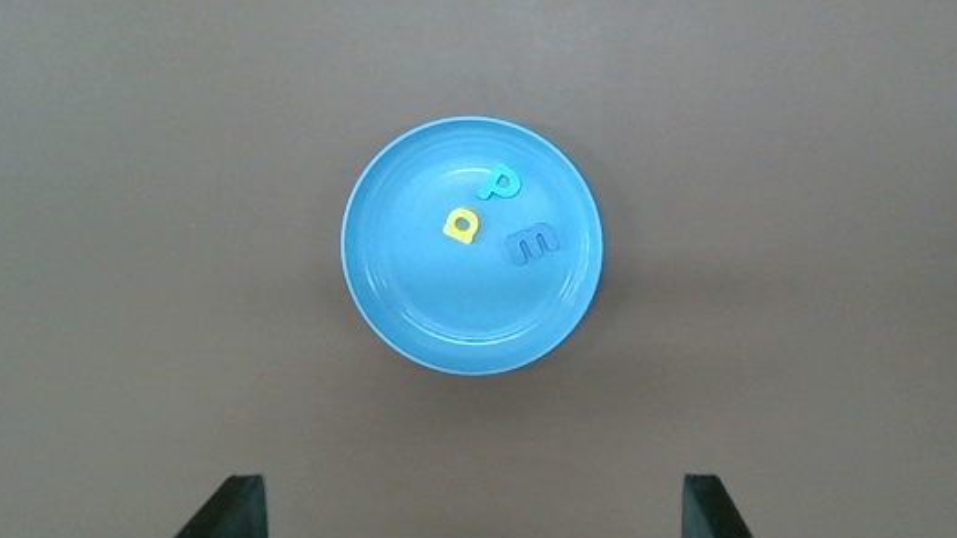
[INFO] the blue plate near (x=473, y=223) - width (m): 0.196
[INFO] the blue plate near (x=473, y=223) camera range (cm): 54.8
